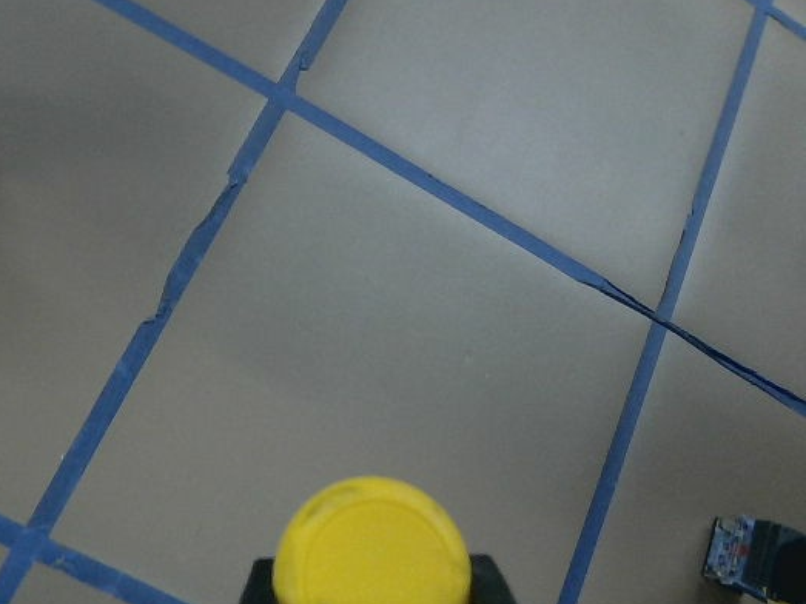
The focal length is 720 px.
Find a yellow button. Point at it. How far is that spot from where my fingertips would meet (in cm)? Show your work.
Where the fingertips would meet: at (369, 602), depth ≈ 16.0 cm
Yellow button: at (372, 561), depth ≈ 14.3 cm
Ahead = object depth - fingertip depth = 14.3 - 16.0 = -1.7 cm
Right of the fingertips ≈ -0.1 cm
Down from the fingertips ≈ -1.4 cm
Distance = √(ahead² + right² + down²) = √((-1.7)² + (-0.1)² + (-1.4)²) = 2.2 cm
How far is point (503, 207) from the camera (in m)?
0.388
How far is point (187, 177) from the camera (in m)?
0.343
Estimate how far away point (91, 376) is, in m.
0.316
